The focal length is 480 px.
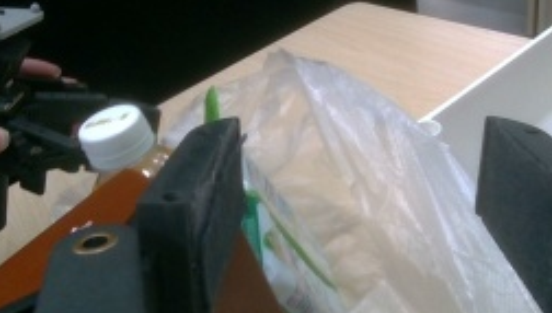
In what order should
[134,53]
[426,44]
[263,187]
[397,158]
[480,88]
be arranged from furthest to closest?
[134,53] → [426,44] → [480,88] → [263,187] → [397,158]

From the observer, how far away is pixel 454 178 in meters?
0.189

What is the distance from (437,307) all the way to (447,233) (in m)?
0.027

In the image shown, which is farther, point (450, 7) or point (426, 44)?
point (450, 7)

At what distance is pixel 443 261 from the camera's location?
17.5cm

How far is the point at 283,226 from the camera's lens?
253mm

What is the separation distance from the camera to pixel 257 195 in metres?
0.235

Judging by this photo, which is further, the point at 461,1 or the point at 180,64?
the point at 461,1

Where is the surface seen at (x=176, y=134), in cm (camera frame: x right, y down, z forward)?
(-6.6, -1.5, 32.8)

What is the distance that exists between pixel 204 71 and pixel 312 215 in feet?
3.808

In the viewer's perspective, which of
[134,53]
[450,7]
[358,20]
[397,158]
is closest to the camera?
[397,158]

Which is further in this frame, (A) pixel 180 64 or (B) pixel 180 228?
(A) pixel 180 64

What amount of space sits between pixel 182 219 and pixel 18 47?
29.9 cm

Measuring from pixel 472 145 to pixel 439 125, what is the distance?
0.059 metres

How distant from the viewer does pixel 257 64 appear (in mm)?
605

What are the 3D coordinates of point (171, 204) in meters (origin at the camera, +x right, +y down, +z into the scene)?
(-0.015, 0.007, 0.071)

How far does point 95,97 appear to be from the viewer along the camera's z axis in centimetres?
37.4

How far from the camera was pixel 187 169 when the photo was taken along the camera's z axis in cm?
8.1

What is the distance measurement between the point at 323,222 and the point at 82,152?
0.174 meters

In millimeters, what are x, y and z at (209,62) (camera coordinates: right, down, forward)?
(-200, -288, 1454)

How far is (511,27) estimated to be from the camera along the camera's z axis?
171.9cm

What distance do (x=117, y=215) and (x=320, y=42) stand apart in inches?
20.19

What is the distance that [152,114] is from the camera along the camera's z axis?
384 mm
